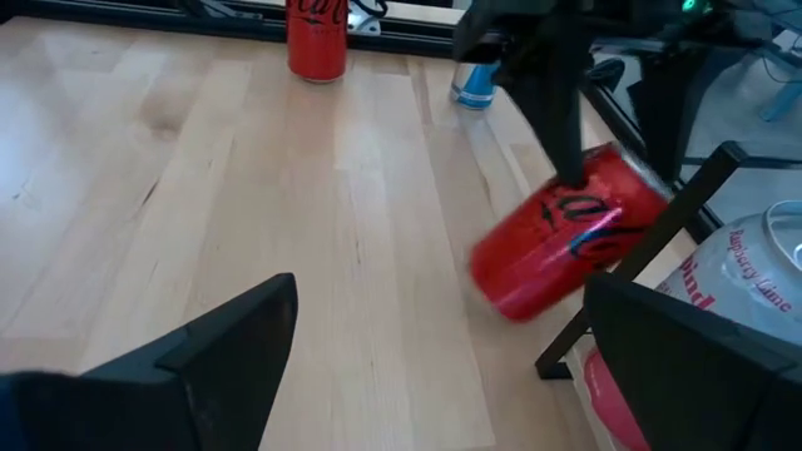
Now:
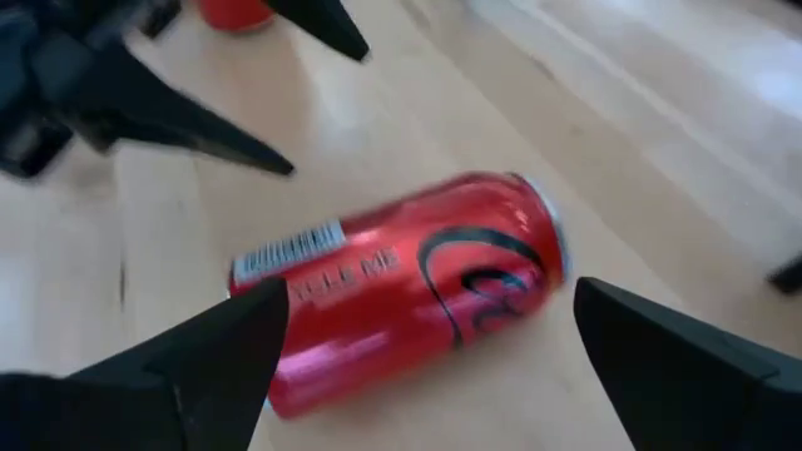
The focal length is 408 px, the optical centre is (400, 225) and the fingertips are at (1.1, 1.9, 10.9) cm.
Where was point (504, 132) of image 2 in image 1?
[435, 214]
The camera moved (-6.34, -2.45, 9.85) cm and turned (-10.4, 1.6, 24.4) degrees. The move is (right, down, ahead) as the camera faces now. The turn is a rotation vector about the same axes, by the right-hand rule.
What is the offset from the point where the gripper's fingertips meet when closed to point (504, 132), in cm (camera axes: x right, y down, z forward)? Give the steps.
In image 1: (435, 214)
Lens distortion: small
Corrected for the turn = (435, 214) rotated by (10.4, -1.6, -24.4) degrees = (401, 130)
Disparity in x = 401 - 504 = -103 px
Pixels from centre = 401 - 400 = 1 px
Depth = (focal length * move right - pixels from centre * move ahead) / disparity = (408 * (-6.34) - 1 * 9.85) / (-103) = (-2586.72 - 9.85) / (-103) = -2596.57 / (-103) = 25.2 cm
Right of the camera = (x - centre x) * depth / focal length = (504 - 400) * 25.2 / 408 = 6.4 cm
Down from the camera = (y - centre y) * depth / focal length = (132 - 225) * 25.2 / 408 = -5.7 cm
From the fingertips = (right, down, depth) - fingertips = (6.4, -5.7, 25.2) - (1.1, 1.9, 10.9) = (5.3, -7.6, 14.3) cm
If I closed now, would that point be between the fingertips? no
